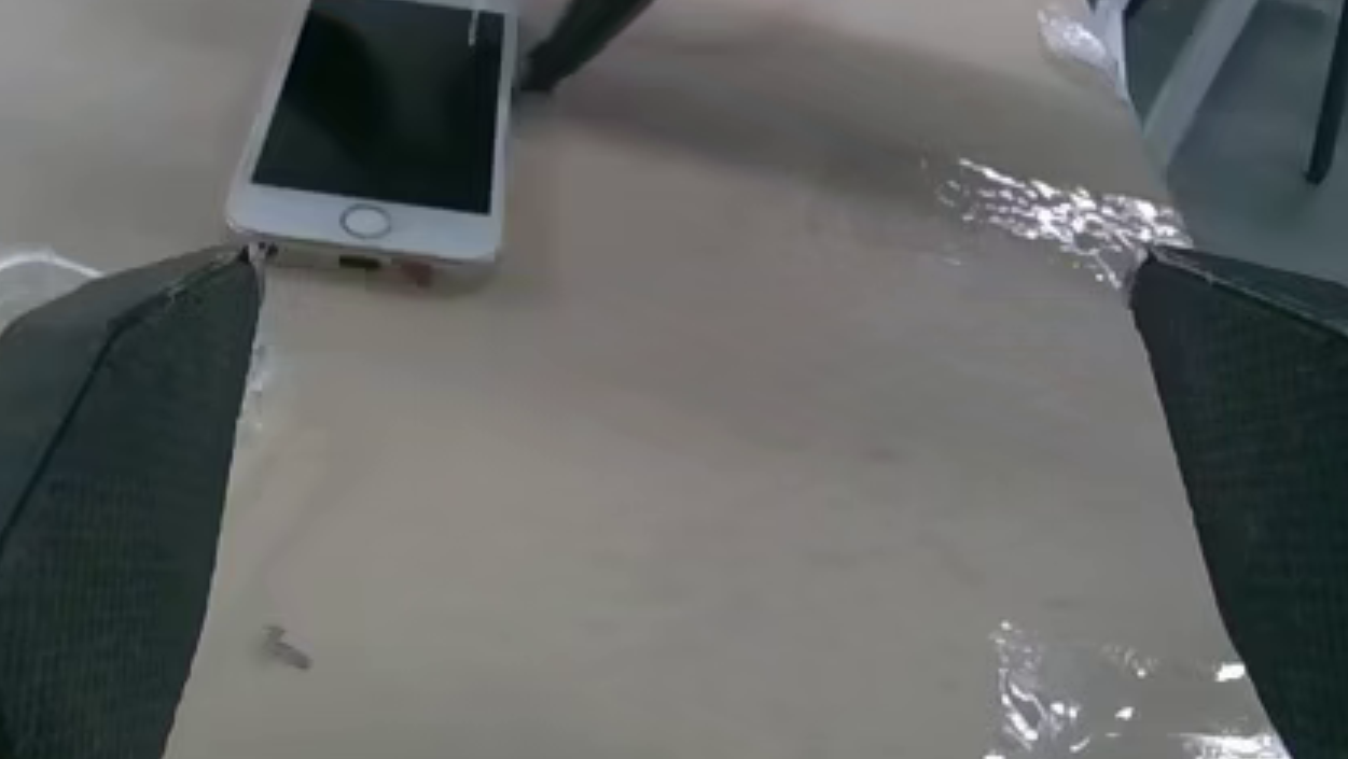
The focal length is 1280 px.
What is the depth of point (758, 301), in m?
0.265
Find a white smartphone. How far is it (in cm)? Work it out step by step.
Pixel: (373, 159)
Edges: (261, 110), (506, 130)
Size in the image = sqrt((506 - 261)^2 + (130 - 110)^2) = 246 px
True size ≈ 5.4 cm
Distance = focal length * true size / size in the image = 1280 * 5.4 / 246 = 28.1 cm
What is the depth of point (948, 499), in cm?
22.9
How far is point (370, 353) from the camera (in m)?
0.235
